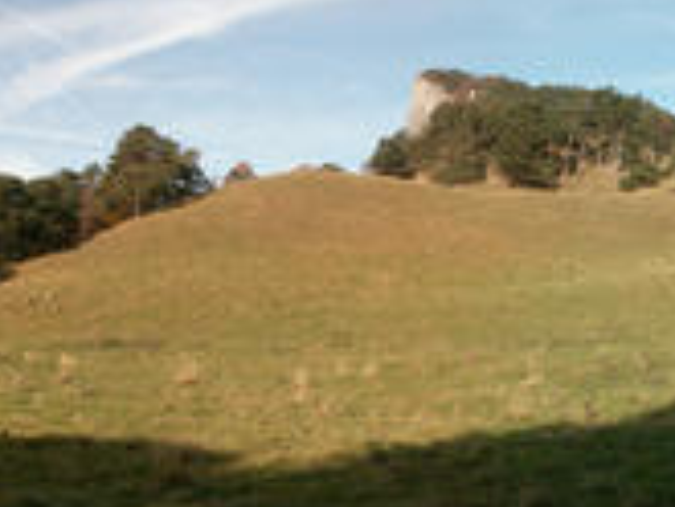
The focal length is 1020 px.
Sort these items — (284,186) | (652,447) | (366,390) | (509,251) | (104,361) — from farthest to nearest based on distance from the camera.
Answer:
(284,186)
(509,251)
(104,361)
(366,390)
(652,447)

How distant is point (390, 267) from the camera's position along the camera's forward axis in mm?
51085

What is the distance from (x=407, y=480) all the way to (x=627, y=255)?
4426 centimetres

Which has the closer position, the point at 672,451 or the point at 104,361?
the point at 672,451

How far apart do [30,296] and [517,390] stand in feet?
98.5

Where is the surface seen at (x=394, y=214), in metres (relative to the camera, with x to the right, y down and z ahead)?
(3.41, -2.65, 69.76)

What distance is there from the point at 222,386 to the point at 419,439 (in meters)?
7.65

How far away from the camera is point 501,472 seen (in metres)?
12.6

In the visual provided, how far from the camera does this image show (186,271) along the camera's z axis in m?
49.6

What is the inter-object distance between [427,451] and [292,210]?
5606cm

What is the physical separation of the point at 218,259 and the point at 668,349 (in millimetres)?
32243

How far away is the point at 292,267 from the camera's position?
167 ft

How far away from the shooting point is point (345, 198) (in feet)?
245

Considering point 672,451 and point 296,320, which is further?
point 296,320

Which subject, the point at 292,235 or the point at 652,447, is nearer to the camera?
the point at 652,447

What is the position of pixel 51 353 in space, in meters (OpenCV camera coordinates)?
(-8.43, 2.91, 28.65)

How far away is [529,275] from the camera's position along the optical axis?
48077 millimetres

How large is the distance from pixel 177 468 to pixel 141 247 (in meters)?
47.2

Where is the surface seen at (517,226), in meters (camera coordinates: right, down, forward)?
(10.78, -1.69, 66.00)

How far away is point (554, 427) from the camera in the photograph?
51.7ft

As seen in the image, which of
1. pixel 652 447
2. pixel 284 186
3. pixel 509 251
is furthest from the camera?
pixel 284 186

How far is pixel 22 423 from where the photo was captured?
55.3 ft

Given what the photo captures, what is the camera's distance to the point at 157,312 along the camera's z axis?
39453 millimetres
